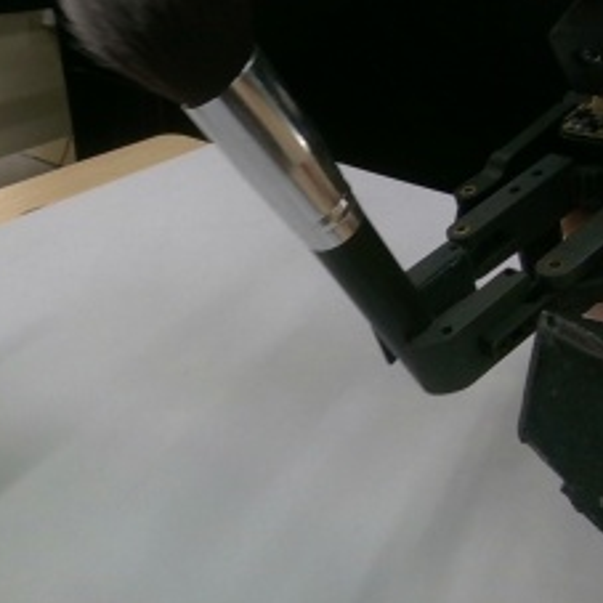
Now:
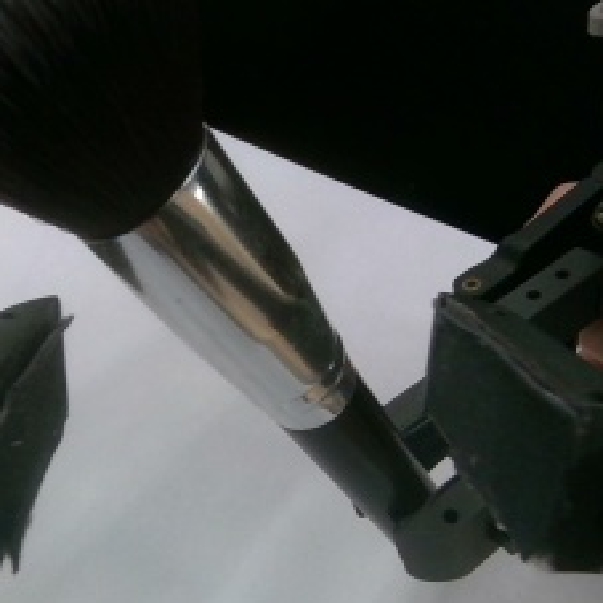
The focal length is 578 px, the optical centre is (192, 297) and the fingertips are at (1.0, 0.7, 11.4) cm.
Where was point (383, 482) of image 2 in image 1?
[399, 310]
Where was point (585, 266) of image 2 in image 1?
[555, 165]
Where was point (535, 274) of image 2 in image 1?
[516, 177]
